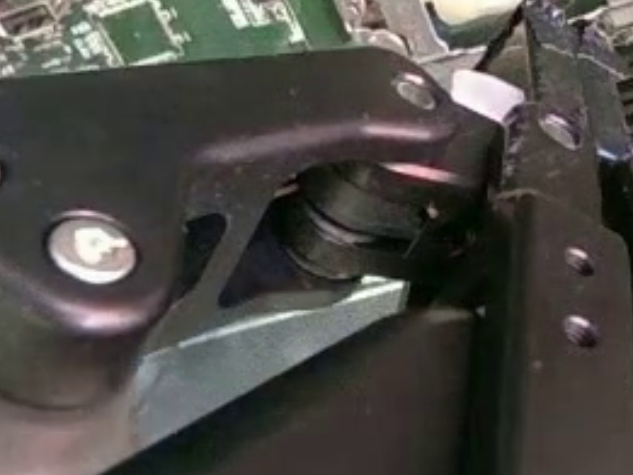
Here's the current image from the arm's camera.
Prompt: Tell which is farther away: pixel (x=27, y=216) or pixel (x=609, y=139).
Response: Pixel (x=609, y=139).

Prompt: What is the distance between pixel (x=241, y=301) and pixel (x=428, y=139), measured point to point? (Unit: cm)
Response: 3cm.

Prompt: Is it pixel (x=52, y=442) or pixel (x=241, y=301) that's farther from the camera?
Response: Pixel (x=241, y=301).

Prompt: What's the length of the vector from pixel (x=166, y=73) to pixel (x=52, y=442)? (Unit: cm)
Response: 4cm.

Prompt: How much deeper does pixel (x=428, y=139) sit in the image than pixel (x=275, y=449)? (Unit: cm)
Response: 4cm.

Prompt: What's the depth to pixel (x=166, y=73)? (Unit: cm)
Response: 9cm.

